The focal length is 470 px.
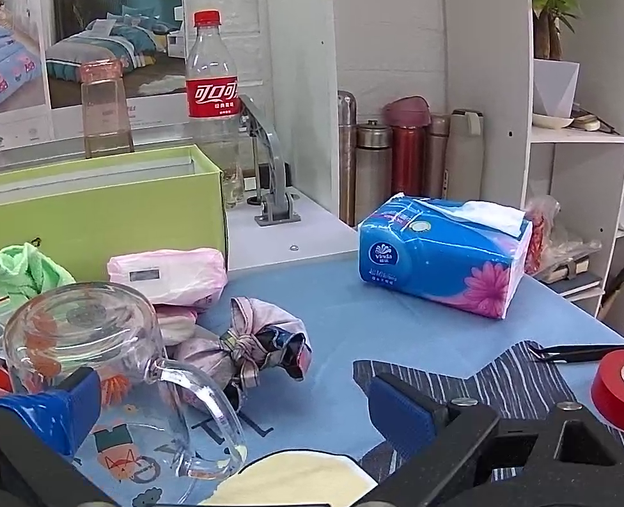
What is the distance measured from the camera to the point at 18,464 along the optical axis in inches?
2.30

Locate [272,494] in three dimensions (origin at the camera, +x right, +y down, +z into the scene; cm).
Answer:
(-1.6, 11.6, 20.9)

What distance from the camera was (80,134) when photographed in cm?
58.1

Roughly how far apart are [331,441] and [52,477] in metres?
0.209

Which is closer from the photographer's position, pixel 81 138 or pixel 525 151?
pixel 81 138

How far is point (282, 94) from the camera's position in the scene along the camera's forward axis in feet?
2.122

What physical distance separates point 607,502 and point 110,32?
0.678 metres

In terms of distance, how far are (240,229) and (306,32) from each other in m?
0.251

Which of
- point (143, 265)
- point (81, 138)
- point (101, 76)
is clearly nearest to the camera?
point (143, 265)

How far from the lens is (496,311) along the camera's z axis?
0.356 meters

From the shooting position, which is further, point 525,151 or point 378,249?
point 525,151

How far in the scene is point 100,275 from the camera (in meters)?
0.361

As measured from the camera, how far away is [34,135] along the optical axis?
0.552 metres

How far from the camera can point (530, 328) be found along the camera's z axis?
35.0cm

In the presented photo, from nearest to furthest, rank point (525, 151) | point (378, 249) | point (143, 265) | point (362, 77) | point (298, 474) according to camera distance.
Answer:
1. point (298, 474)
2. point (143, 265)
3. point (378, 249)
4. point (525, 151)
5. point (362, 77)

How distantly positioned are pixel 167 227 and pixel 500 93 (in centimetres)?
56.5

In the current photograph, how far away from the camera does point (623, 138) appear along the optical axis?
2.482 feet

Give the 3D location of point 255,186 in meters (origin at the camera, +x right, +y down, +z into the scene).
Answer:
(-0.075, -0.091, 0.636)

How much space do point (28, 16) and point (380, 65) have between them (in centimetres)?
54.2

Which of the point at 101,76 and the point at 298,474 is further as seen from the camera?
the point at 101,76

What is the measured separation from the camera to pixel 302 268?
0.437 meters

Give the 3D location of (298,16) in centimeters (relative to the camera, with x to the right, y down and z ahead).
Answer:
(-0.9, -29.3, 54.0)

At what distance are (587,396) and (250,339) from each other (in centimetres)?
22.7
